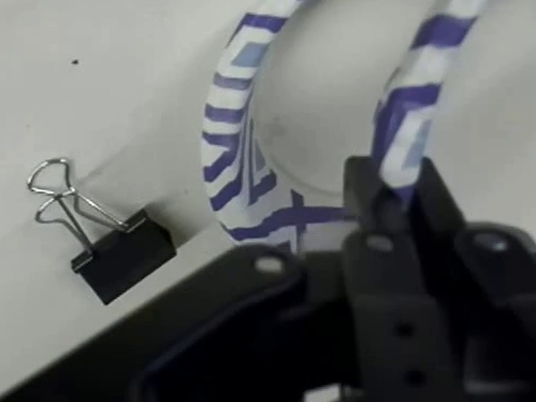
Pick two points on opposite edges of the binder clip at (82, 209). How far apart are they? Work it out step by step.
True size: about 5.6 cm
Endpoints: (39, 163), (144, 276)
Size in pixels = sqrt((144 - 39)^2 + (276 - 163)^2) = 154 px
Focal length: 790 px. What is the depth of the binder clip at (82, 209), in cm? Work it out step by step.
Distance from the camera = focal length * true size / size in pixels = 790 * 5.6 / 154 = 28.7 cm
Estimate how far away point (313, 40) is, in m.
0.28
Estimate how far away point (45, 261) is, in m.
0.29
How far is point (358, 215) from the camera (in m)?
0.15
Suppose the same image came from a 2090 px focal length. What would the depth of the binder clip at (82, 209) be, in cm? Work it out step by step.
Distance from the camera = focal length * true size / size in pixels = 2090 * 5.6 / 154 = 76.0 cm
